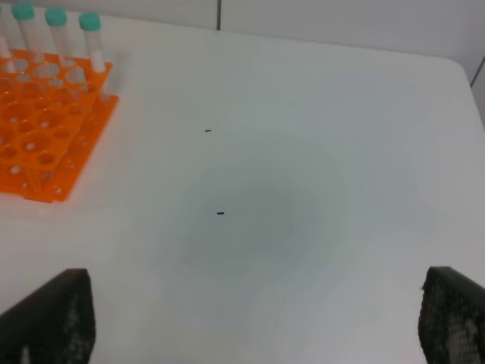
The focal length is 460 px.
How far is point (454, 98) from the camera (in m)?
0.62
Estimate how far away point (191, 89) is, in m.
0.60
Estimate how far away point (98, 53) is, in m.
0.49
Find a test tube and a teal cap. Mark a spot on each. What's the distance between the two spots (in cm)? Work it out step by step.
Test tube: at (5, 53), depth ≈ 48.7 cm
Teal cap: at (89, 22), depth ≈ 46.7 cm
Offset in the image plane ≈ 9.8 cm
Depth offset = 48.7 - 46.7 = 2.0 cm
Distance = √(offset in the image plane² + depth offset²) = √(9.8² + 2.0²) = 10.0 cm
